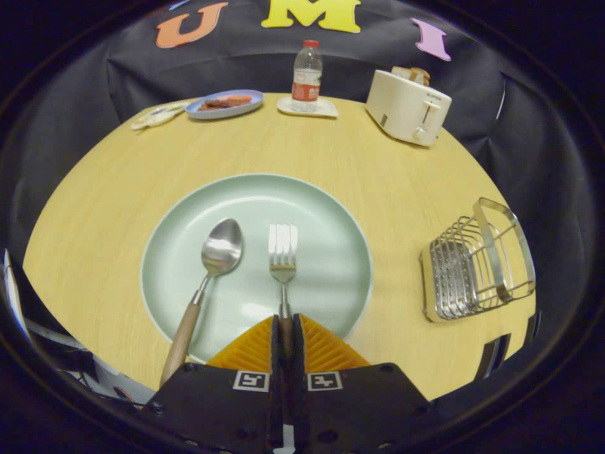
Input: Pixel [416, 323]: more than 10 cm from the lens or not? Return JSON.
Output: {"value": true}
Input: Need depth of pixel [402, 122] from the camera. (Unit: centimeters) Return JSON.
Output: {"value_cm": 32.2}
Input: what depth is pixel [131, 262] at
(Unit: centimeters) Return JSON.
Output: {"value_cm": 16.4}
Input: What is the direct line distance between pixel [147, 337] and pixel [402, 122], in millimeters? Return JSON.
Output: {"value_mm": 550}
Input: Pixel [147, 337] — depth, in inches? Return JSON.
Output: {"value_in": 4.8}
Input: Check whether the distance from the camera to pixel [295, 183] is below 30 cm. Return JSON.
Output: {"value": true}
